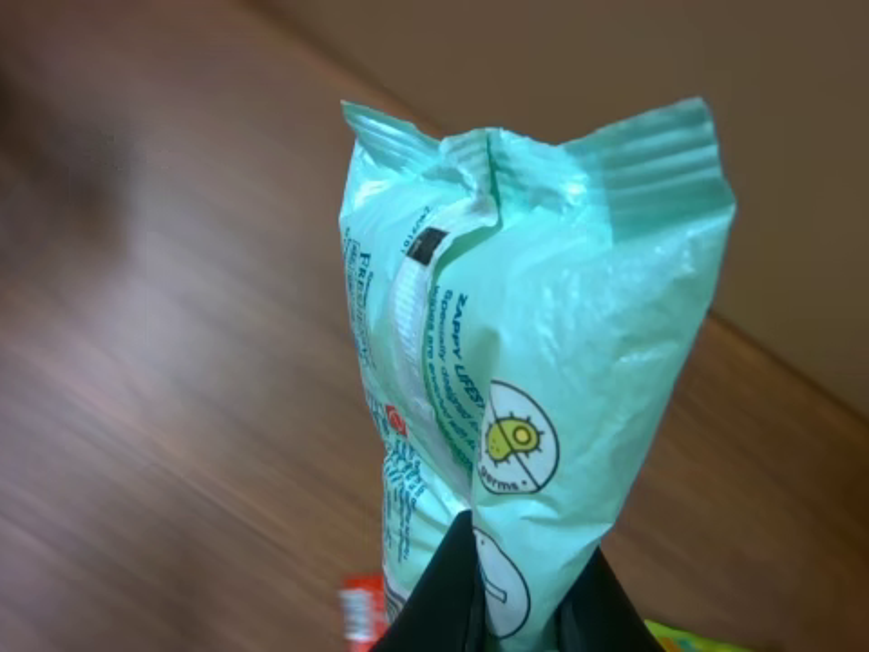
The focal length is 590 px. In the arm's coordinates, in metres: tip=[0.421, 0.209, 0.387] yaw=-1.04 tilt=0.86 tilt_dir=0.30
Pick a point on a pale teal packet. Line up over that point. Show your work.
Pale teal packet: pixel (511, 368)
Where the gripper would land: (521, 540)
Error right in the picture ~ -0.012 m
Error up in the picture ~ 0.015 m
Picture right, in the arm's axes = (cos(yaw), sin(yaw)) = (cos(-1.04), sin(-1.04)) = (0.506, -0.862)
Picture up, in the arm's axes = (-sin(yaw), cos(yaw)) = (0.862, 0.506)
Move = error right * picture right + error up * picture up = -0.012 * (0.506, -0.862) + 0.015 * (0.862, 0.506) = (0.007, 0.018) m
Target = tip + move = (0.421, 0.209) + (0.007, 0.018) = (0.428, 0.227) m
Length of the move = sqrt(0.007**2 + 0.018**2) = 0.019 m
Lined up before the move (within 0.02 m)? 0.019 < 0.02, so yes
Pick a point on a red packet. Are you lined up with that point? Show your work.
Red packet: pixel (361, 596)
Where the gripper would land: (521, 540)
Error right in the picture ~ -0.019 m
Error up in the picture ~ -0.021 m
Picture right, in the arm's axes = (cos(yaw), sin(yaw)) = (cos(-1.04), sin(-1.04)) = (0.506, -0.862)
Picture up, in the arm's axes = (-sin(yaw), cos(yaw)) = (0.862, 0.506)
Move = error right * picture right + error up * picture up = -0.019 * (0.506, -0.862) + (-0.021) * (0.862, 0.506) = (-0.028, 0.006) m
Target = tip + move = (0.421, 0.209) + (-0.028, 0.006) = (0.393, 0.215) m
Length of the move = sqrt((-0.028)**2 + 0.006**2) = 0.029 m
Lined up (within 0.02 m)? 0.029 >= 0.02, so no
